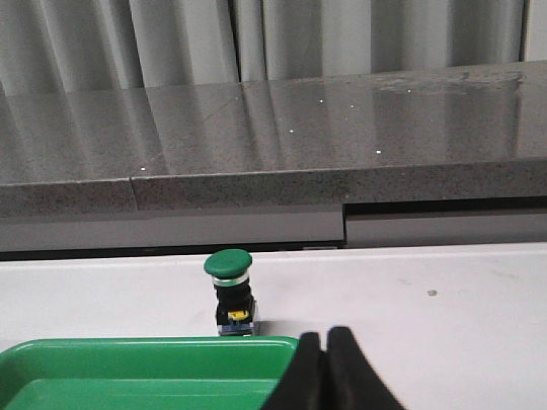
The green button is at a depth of 39.1 cm.
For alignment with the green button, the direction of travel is left.
